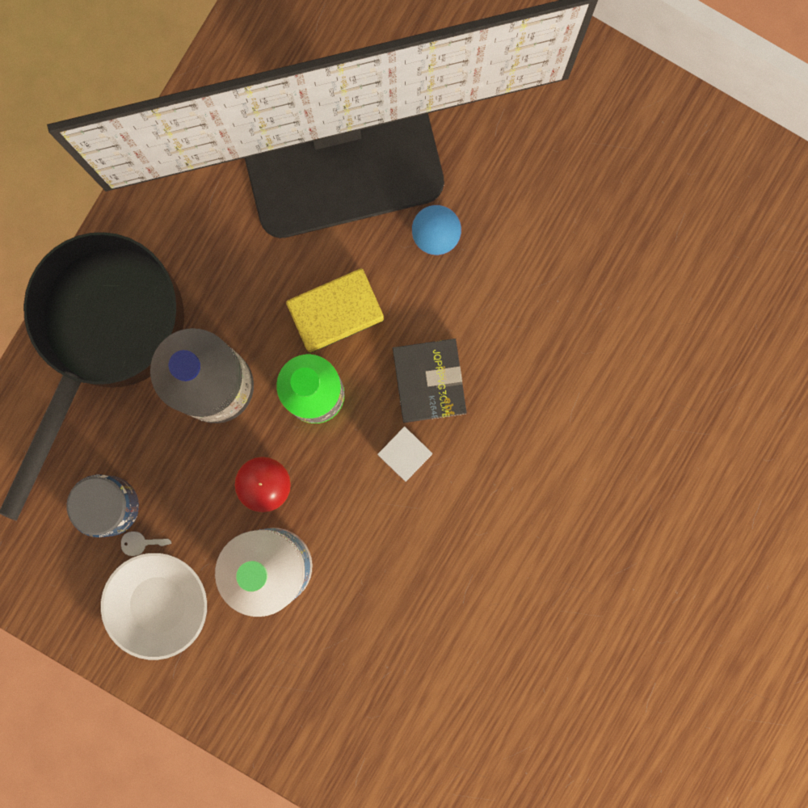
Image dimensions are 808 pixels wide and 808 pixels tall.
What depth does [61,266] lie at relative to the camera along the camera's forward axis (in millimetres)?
2129

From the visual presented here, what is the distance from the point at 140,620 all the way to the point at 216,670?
0.104 meters

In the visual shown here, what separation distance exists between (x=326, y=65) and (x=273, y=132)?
0.236m

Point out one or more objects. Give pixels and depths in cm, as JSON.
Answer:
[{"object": "bowl", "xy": [153, 606], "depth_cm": 212.5}, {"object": "monitor", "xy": [333, 119], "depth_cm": 196.0}]

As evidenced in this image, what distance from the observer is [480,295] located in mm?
2148

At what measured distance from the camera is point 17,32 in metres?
3.099

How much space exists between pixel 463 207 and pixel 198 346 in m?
0.429

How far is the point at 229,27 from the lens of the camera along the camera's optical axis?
2.166 metres

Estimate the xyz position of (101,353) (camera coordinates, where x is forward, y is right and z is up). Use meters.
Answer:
(2.141, -0.350, 0.058)

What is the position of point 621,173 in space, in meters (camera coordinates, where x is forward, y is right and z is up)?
(2.156, 0.254, 0.269)

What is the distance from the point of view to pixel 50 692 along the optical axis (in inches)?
119.66

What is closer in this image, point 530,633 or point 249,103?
point 249,103

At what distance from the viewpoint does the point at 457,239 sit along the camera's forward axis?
6.940 ft

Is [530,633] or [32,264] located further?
[32,264]

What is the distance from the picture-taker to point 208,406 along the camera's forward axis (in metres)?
1.904

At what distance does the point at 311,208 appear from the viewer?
7.034 ft

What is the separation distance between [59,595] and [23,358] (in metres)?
0.278
